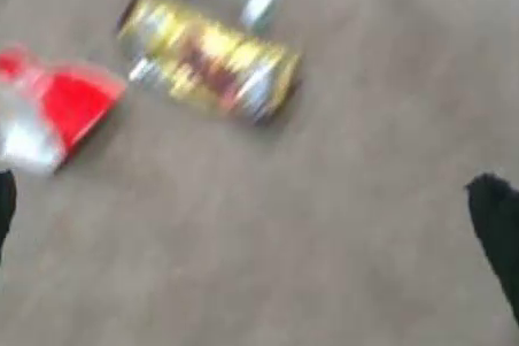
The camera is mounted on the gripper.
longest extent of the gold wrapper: 20.1 centimetres.
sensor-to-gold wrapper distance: 59.7 centimetres.
